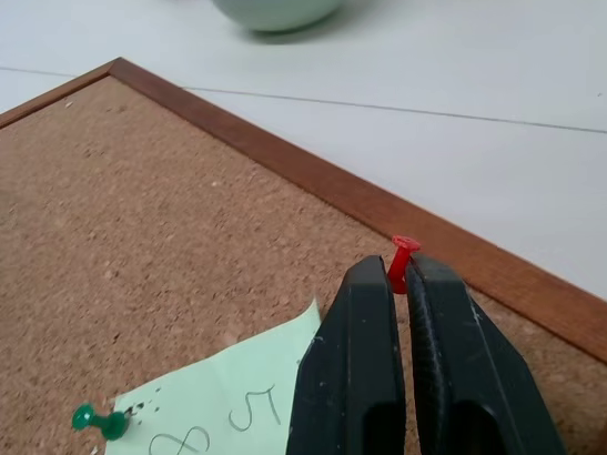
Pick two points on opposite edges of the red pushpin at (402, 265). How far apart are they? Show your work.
Physical size ≈ 1.4 cm
Edges: (399, 293), (406, 238)
Size in the image = sqrt((406 - 399)^2 + (293 - 238)^2) = 55 px
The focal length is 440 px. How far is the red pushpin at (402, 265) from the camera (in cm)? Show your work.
Depth = focal length * physical size / size in the image = 440 * 1.4 / 55 = 11.2 cm
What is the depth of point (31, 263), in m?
0.181
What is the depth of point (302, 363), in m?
0.067
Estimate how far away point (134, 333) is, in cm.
14.6
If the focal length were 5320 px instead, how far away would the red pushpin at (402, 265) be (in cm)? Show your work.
Depth = focal length * physical size / size in the image = 5320 * 1.4 / 55 = 135.4 cm
